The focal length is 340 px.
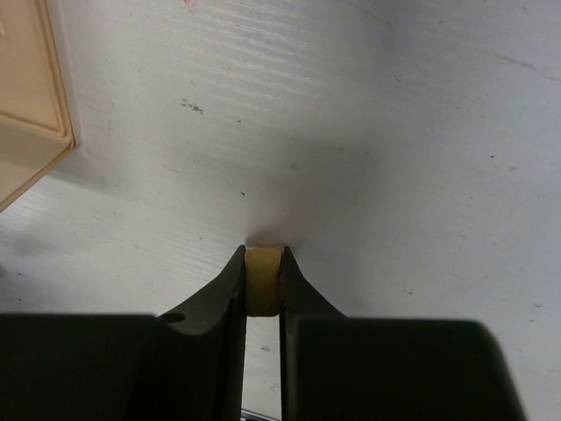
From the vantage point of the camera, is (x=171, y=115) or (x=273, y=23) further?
(x=171, y=115)

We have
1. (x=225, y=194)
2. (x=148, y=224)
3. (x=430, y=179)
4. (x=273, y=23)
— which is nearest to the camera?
(x=273, y=23)

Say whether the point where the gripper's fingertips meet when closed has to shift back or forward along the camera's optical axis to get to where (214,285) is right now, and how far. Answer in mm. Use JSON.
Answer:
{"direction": "back", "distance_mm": 49}

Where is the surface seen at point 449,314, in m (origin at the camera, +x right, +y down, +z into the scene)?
(0.076, 0.045, 0.154)

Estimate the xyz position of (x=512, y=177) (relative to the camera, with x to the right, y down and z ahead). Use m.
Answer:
(0.073, -0.012, 0.106)

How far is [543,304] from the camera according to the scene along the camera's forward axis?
0.138 m

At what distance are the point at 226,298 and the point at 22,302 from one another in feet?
0.723

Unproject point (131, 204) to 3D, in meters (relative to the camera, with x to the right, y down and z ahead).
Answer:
(-0.065, -0.005, 0.149)

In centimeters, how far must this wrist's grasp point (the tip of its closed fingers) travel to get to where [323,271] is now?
2.6

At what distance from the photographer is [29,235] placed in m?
0.179

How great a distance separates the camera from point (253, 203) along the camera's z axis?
13.4 centimetres

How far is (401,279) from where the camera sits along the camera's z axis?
0.476ft

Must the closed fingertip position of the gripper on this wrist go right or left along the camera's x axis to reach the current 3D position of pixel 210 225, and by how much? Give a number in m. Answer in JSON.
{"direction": "left", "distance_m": 0.024}

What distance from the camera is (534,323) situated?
14.7 centimetres

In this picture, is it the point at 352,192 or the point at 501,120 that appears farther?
the point at 352,192

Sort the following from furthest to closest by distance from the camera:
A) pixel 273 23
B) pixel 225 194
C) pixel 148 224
pixel 148 224 → pixel 225 194 → pixel 273 23

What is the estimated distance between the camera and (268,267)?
0.124 metres

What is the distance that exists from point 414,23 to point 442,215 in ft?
0.210

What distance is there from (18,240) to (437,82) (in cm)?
21.2

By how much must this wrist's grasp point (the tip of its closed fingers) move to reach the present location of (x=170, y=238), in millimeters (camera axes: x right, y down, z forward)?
(-44, -6, 9)

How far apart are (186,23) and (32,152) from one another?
79 mm

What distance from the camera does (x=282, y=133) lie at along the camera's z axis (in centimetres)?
11.3

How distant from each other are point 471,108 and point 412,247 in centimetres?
5.6

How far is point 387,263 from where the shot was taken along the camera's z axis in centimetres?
14.1

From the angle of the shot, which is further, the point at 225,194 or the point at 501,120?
the point at 225,194

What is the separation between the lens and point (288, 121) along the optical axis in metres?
0.110
